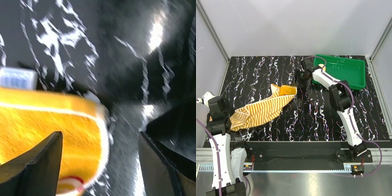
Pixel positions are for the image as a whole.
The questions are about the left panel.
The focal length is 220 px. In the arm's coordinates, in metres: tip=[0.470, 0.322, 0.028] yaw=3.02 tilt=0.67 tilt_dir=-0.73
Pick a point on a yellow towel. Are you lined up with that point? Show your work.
Yellow towel: at (49, 127)
Where the gripper would land if lowered straight down: (113, 124)
Offset right in the image ~ -0.047 m
Offset up in the image ~ -0.010 m
Image right, in the arm's axes = (cos(yaw), sin(yaw)) = (cos(3.02), sin(3.02)) = (-0.993, 0.121)
Image up, in the arm's axes = (-sin(yaw), cos(yaw)) = (-0.121, -0.993)
Move = offset right * image right + offset up * image up = -0.047 * (-0.993, 0.121) + (-0.010) * (-0.121, -0.993) = (0.048, 0.004) m
New position = tip + move = (0.470, 0.322) + (0.048, 0.004) = (0.518, 0.326) m
Length of the move = sqrt(0.048**2 + 0.004**2) = 0.048 m
Lined up (within 0.02 m)? 0.048 >= 0.02, so no
